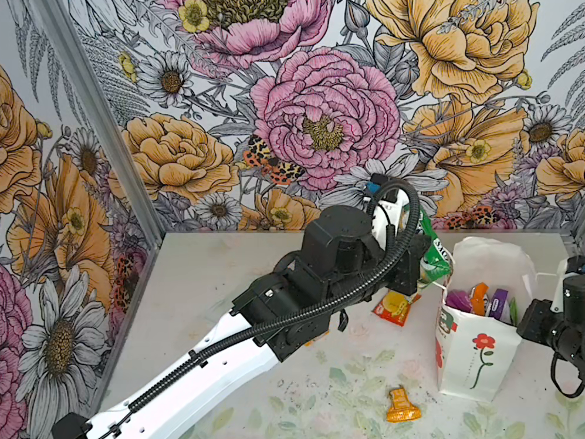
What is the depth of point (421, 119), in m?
1.01
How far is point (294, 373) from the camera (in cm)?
95.3
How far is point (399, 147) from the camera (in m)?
1.06
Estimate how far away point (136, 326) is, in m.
1.03
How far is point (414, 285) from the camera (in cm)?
55.4
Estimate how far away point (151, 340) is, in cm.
101.5
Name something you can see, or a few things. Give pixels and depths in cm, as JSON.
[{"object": "small orange snack packet", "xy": [401, 410], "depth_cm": 89.9}]
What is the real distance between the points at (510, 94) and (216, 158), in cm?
69.0
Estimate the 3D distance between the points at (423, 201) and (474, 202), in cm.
13.7
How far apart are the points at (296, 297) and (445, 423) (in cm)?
55.8
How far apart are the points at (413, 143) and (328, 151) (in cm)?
20.4
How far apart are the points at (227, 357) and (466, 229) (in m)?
0.98
